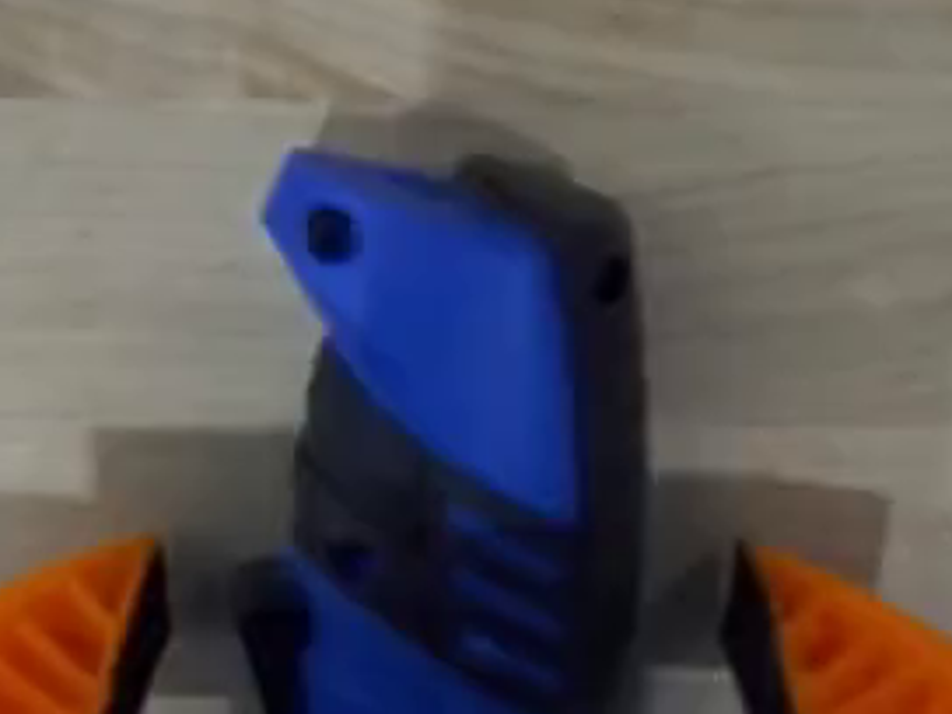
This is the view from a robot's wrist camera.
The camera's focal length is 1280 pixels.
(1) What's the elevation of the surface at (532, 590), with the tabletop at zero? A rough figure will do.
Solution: 4 centimeters
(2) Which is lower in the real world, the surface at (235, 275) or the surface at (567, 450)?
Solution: The surface at (235, 275)
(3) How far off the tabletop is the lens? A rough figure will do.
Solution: 18 centimeters
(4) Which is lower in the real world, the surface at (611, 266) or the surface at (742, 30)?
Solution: The surface at (742, 30)
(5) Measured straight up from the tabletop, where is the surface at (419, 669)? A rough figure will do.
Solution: 4 centimeters
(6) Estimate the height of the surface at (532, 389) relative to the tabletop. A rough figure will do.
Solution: 4 centimeters
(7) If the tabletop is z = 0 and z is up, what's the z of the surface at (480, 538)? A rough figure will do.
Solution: 4 centimeters
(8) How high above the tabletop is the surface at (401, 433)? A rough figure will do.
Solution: 3 centimeters
